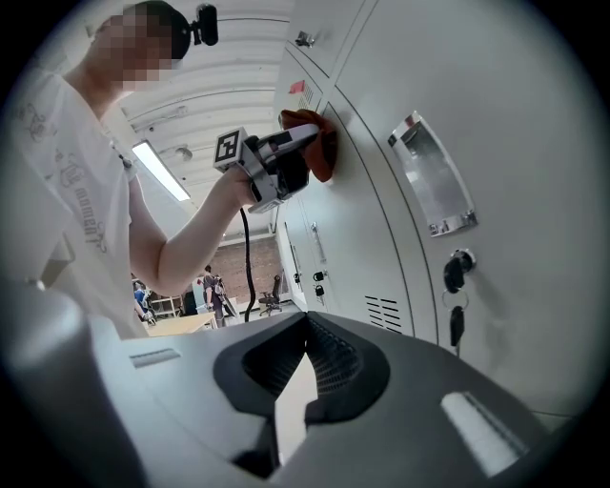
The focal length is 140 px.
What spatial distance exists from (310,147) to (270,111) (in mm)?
1856

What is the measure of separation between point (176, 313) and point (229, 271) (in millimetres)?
2325

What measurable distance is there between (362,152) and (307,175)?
11.6 cm

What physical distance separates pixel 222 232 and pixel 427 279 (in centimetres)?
31.3

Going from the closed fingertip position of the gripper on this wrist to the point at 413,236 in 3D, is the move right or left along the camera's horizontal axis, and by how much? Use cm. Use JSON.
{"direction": "right", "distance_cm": 11.2}

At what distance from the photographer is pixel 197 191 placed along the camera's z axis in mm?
2218

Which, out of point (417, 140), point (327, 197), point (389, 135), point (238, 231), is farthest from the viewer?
point (238, 231)

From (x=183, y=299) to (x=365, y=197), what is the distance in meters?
5.472

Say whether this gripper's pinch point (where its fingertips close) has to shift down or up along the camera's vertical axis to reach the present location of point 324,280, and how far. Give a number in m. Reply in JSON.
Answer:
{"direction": "down", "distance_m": 0.049}

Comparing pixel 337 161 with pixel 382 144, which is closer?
pixel 382 144

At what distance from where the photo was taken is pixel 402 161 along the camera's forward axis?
111 millimetres

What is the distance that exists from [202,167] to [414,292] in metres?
2.636

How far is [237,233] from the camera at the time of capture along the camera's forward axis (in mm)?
4535

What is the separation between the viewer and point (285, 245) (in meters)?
4.225

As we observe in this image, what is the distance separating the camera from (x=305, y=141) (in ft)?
0.685

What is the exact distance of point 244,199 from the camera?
0.789 ft

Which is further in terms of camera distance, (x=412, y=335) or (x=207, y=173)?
(x=207, y=173)

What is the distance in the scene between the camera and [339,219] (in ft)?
0.811

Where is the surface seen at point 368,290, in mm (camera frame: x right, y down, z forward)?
(98, 73, 206)

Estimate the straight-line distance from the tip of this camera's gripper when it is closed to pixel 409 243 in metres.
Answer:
0.125

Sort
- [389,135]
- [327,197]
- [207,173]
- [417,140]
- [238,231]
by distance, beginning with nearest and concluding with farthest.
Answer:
[417,140]
[389,135]
[327,197]
[207,173]
[238,231]

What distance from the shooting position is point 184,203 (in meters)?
2.330

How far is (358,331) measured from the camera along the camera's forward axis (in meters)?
0.074

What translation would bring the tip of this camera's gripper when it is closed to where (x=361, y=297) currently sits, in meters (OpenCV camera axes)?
(0.103, 0.040, 0.119)

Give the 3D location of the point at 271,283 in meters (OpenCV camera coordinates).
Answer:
(-1.091, 1.332, 4.546)

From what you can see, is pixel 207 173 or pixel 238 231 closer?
pixel 207 173

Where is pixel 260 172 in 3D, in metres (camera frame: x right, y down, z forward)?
(-0.071, -0.112, 0.214)
